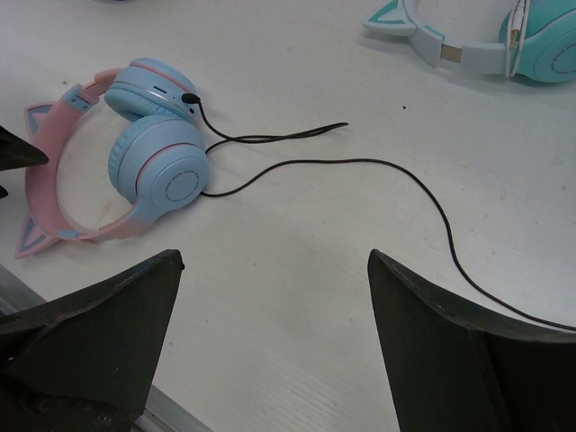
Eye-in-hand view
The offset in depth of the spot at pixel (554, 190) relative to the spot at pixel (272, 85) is -0.080 m.
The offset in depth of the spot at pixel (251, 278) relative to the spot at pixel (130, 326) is 0.210 m.
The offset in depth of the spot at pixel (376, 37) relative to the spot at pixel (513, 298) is 0.089 m.
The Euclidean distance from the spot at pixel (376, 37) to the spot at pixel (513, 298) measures 0.278 m.
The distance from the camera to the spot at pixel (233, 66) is 0.384 m.
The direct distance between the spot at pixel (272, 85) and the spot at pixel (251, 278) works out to 0.201 m.
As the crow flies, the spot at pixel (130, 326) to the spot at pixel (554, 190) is 0.329 m.
